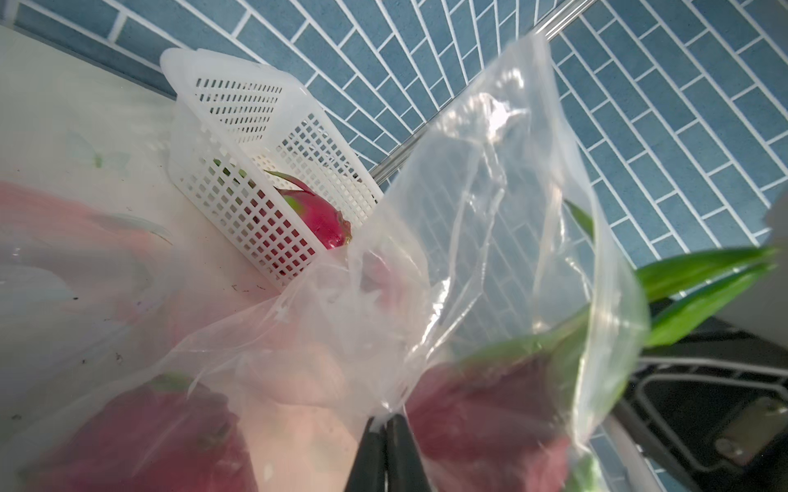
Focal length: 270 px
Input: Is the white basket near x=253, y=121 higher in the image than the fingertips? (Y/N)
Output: Y
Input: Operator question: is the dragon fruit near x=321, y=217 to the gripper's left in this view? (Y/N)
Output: Y
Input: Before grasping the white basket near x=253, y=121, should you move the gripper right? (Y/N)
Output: N
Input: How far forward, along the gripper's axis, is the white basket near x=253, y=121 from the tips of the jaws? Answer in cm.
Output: 35.0 cm
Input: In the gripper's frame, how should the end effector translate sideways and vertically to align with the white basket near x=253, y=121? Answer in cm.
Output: left: 17.8 cm, then up: 8.0 cm
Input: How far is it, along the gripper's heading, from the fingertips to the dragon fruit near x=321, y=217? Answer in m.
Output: 0.217 m
